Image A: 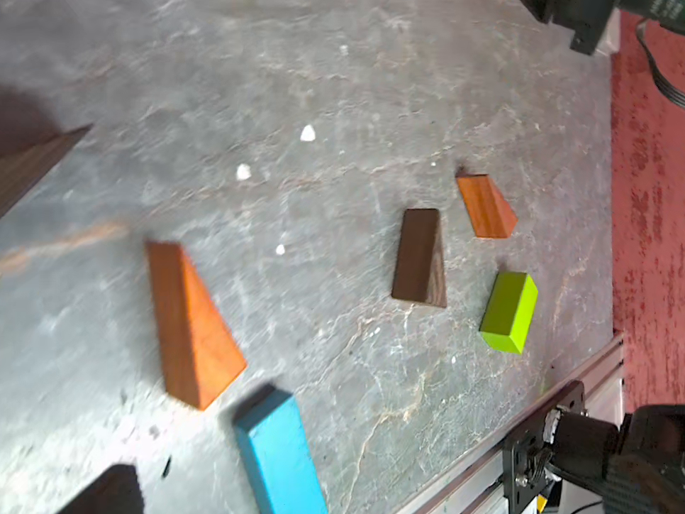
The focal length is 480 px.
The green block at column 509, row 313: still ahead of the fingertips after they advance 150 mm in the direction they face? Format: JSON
{"estimate": true}

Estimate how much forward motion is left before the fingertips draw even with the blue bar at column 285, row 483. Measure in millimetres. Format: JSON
{"estimate_mm": 94}

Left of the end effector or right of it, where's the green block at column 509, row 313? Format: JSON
{"estimate": "right"}

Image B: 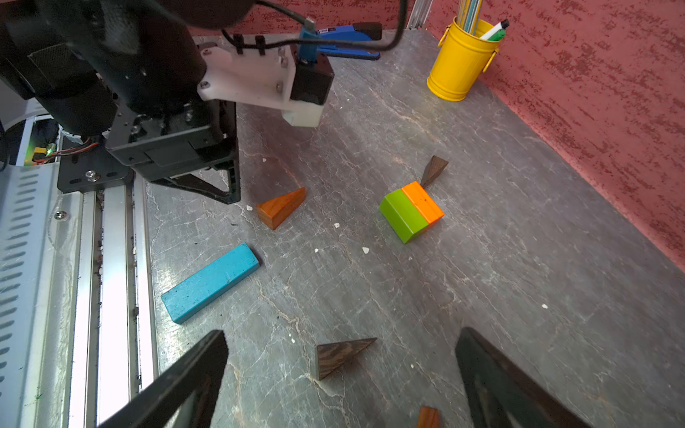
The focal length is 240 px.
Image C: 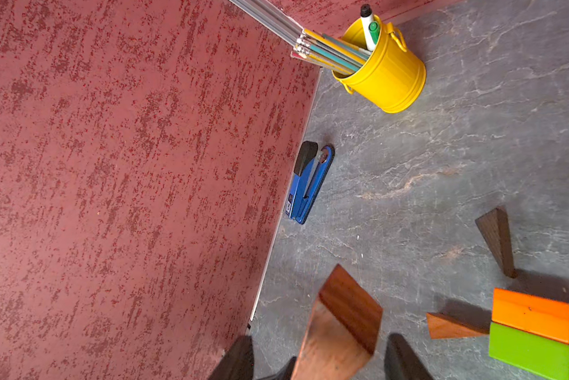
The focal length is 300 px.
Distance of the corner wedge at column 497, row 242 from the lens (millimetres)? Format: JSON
{"estimate_mm": 303}

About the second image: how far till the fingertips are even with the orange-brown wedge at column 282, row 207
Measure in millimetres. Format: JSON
{"estimate_mm": 196}

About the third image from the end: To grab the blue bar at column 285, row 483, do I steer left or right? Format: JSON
{"estimate": "left"}

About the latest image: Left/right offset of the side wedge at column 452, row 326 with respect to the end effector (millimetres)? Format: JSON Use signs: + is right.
{"right_mm": 144}

